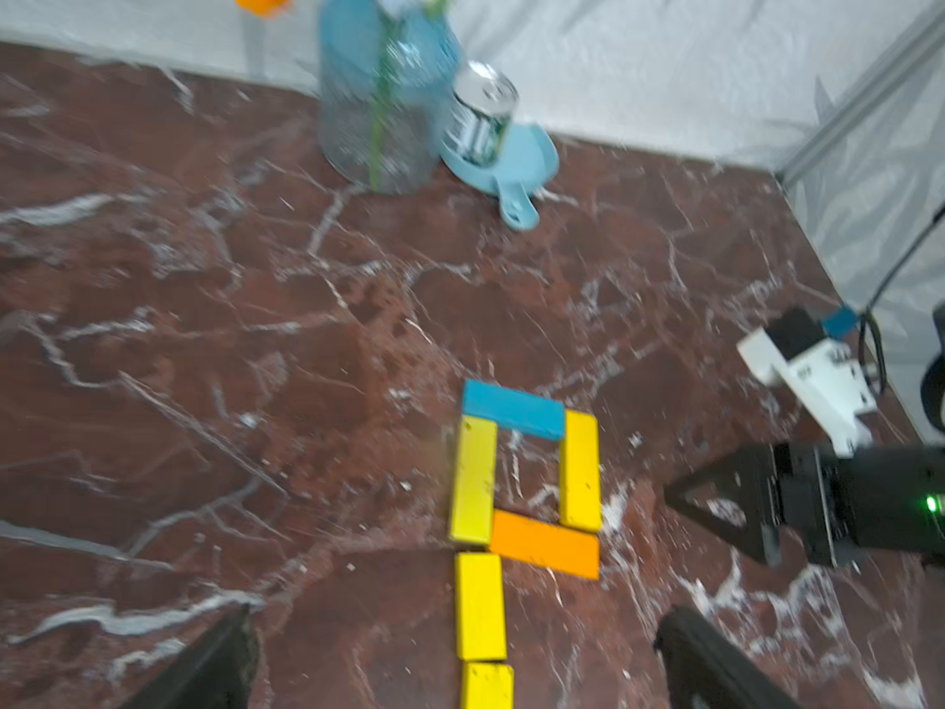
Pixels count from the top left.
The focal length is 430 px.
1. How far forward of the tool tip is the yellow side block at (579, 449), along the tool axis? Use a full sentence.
Counting only the direction the gripper points, the yellow side block at (579, 449) is ahead of the jaw tips by 24.1 centimeters.
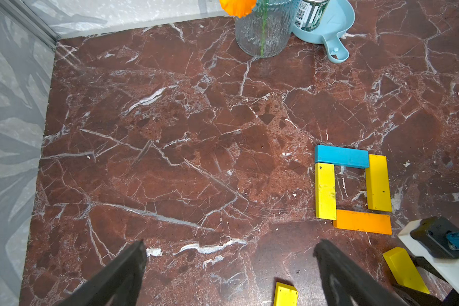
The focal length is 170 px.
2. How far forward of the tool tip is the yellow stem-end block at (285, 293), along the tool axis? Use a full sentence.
Counting only the direction the gripper points, the yellow stem-end block at (285, 293) is ahead of the jaw tips by 7.8 centimeters.
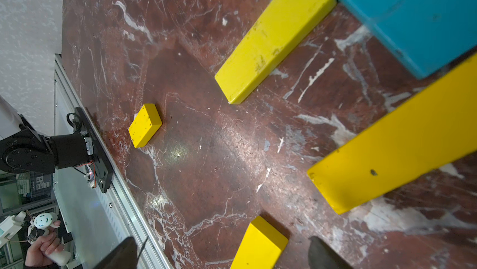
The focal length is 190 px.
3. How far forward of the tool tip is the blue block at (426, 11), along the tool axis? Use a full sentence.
Counting only the direction the gripper points, the blue block at (426, 11) is ahead of the jaw tips by 3.5 centimeters.
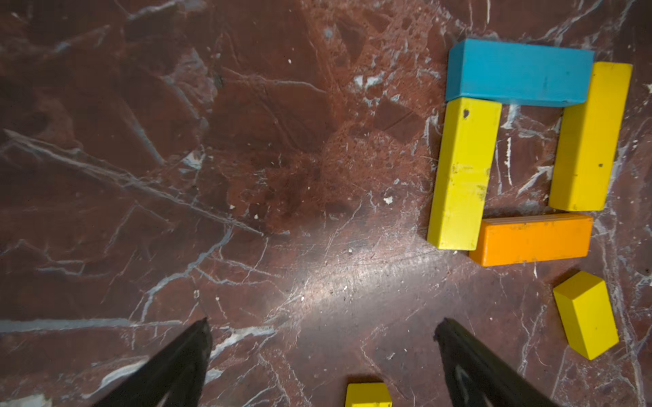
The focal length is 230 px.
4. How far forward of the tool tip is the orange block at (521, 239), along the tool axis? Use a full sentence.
Counting only the direction the gripper points, the orange block at (521, 239) is ahead of the jaw tips by 6.8 centimeters.
